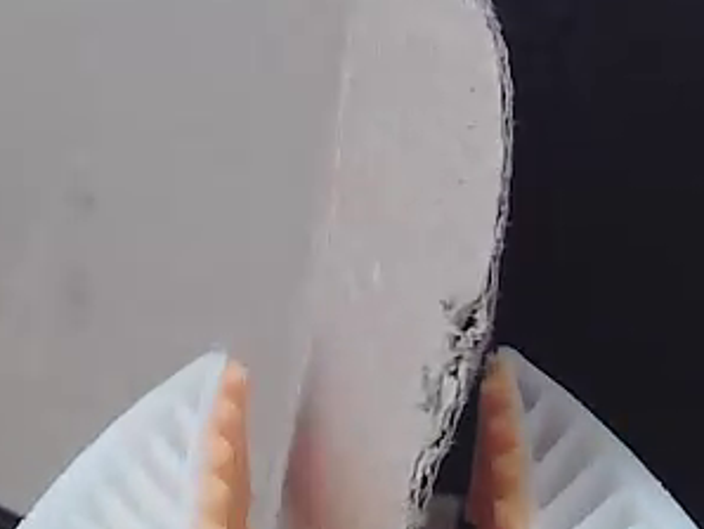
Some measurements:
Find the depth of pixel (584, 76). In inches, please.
10.1 in.
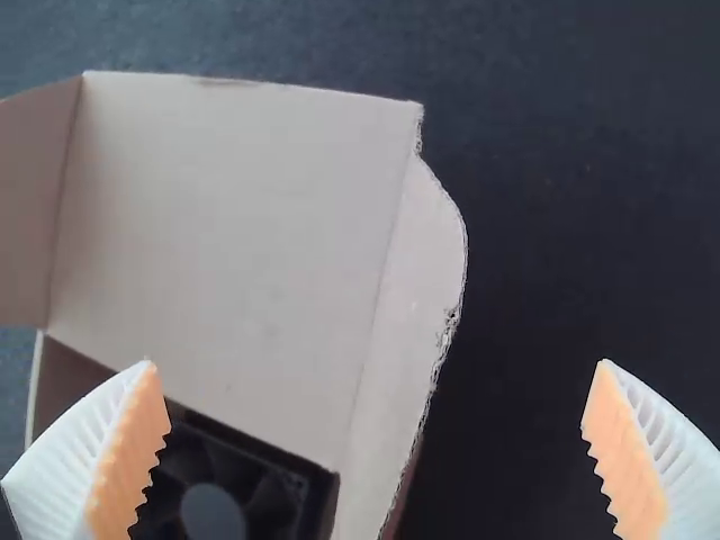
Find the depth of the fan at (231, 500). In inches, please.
11.3 in.
